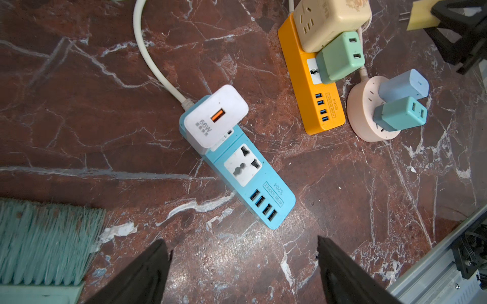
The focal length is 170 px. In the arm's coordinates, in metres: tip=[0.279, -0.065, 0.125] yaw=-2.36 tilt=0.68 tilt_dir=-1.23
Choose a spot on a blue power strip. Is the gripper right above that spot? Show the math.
Blue power strip: pixel (247, 178)
Where the gripper would land: (211, 210)
Gap right in the picture ≈ 0.035 m
Gap up in the picture ≈ 0.034 m
Picture right, in the arm's axes = (cos(yaw), sin(yaw)) = (cos(-2.36), sin(-2.36)) = (-0.710, -0.704)
Picture up, in the arm's axes = (-sin(yaw), cos(yaw)) = (0.704, -0.710)
Move = gap right × picture right + gap up × picture up = 0.035 × (-0.710, -0.704) + 0.034 × (0.704, -0.710) = (-0.001, -0.049) m
Goal = tip + move = (0.279, -0.065) + (-0.001, -0.049) = (0.278, -0.114) m
Distance to move = √((-0.001)² + (-0.049)²) = 0.049 m
Lined up (within 0.02 m)? 0.049 ≥ 0.02, so no
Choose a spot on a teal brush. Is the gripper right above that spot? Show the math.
Teal brush: pixel (47, 236)
Where the gripper would land: (211, 210)
Gap right in the picture ≈ -0.142 m
Gap up in the picture ≈ -0.011 m
Picture right, in the arm's axes = (cos(yaw), sin(yaw)) = (cos(-2.36), sin(-2.36)) = (-0.710, -0.704)
Picture up, in the arm's axes = (-sin(yaw), cos(yaw)) = (0.704, -0.710)
Move = gap right × picture right + gap up × picture up = -0.142 × (-0.710, -0.704) + (-0.011) × (0.704, -0.710) = (0.093, 0.108) m
Goal = tip + move = (0.279, -0.065) + (0.093, 0.108) = (0.372, 0.043) m
Distance to move = √(0.093² + 0.108²) = 0.143 m
Lined up (within 0.02 m)? 0.143 ≥ 0.02, so no
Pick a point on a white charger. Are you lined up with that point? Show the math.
White charger: pixel (215, 115)
Where the gripper would land: (211, 210)
Gap right in the picture ≈ -0.010 m (measured parallel to the ground, though from here the point appears right of the landing spot)
Gap up in the picture ≈ 0.081 m
Picture right, in the arm's axes = (cos(yaw), sin(yaw)) = (cos(-2.36), sin(-2.36)) = (-0.710, -0.704)
Picture up, in the arm's axes = (-sin(yaw), cos(yaw)) = (0.704, -0.710)
Move = gap right × picture right + gap up × picture up = -0.010 × (-0.710, -0.704) + 0.081 × (0.704, -0.710) = (0.064, -0.050) m
Goal = tip + move = (0.279, -0.065) + (0.064, -0.050) = (0.343, -0.115) m
Distance to move = √(0.064² + (-0.050)²) = 0.081 m
Lined up (within 0.02 m)? 0.081 ≥ 0.02, so no
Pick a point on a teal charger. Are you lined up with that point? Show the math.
Teal charger: pixel (397, 114)
Where the gripper would land: (211, 210)
Gap right in the picture ≈ 0.246 m
Gap up in the picture ≈ 0.116 m
Picture right, in the arm's axes = (cos(yaw), sin(yaw)) = (cos(-2.36), sin(-2.36)) = (-0.710, -0.704)
Picture up, in the arm's axes = (-sin(yaw), cos(yaw)) = (0.704, -0.710)
Move = gap right × picture right + gap up × picture up = 0.246 × (-0.710, -0.704) + 0.116 × (0.704, -0.710) = (-0.093, -0.256) m
Goal = tip + move = (0.279, -0.065) + (-0.093, -0.256) = (0.186, -0.321) m
Distance to move = √((-0.093)² + (-0.256)²) = 0.272 m
Lined up (within 0.02 m)? 0.272 ≥ 0.02, so no
